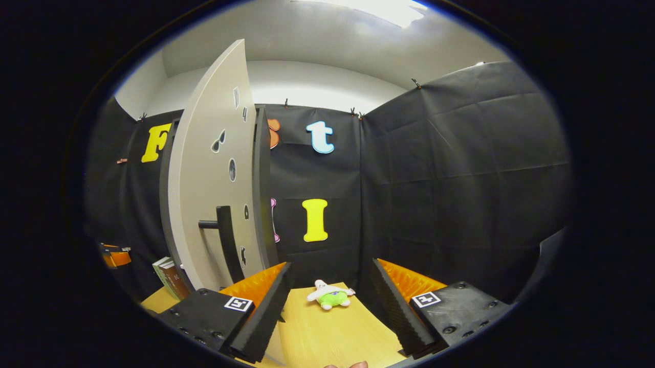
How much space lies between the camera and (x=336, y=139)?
1142 millimetres

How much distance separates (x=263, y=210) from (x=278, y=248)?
57.3cm

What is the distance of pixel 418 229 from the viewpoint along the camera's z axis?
0.760 metres

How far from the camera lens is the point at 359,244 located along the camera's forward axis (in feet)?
3.797

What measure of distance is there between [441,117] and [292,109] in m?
0.950

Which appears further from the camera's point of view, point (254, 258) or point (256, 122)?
point (256, 122)

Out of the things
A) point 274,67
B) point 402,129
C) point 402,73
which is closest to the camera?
point 402,129

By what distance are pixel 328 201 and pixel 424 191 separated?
1.978 feet

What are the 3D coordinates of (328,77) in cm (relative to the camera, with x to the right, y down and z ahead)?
(-0.1, -118.2, 121.8)

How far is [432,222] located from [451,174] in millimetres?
281

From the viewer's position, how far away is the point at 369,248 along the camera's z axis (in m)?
1.087

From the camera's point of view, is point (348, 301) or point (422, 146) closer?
point (348, 301)

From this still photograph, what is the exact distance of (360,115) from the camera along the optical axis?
4.180 ft

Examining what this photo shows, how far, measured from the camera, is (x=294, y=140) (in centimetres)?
100.6

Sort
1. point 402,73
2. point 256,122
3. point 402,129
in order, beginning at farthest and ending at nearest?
point 402,73 > point 402,129 > point 256,122

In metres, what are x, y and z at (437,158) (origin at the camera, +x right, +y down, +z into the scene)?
(0.536, -0.167, 0.666)

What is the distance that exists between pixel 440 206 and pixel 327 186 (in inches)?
27.70

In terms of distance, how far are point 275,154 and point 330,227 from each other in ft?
2.112

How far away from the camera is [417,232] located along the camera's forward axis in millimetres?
763

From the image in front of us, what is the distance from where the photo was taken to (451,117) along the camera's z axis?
556 millimetres

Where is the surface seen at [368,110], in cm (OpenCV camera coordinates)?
(36.9, -81.6, 133.9)

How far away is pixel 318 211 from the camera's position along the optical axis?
1044mm
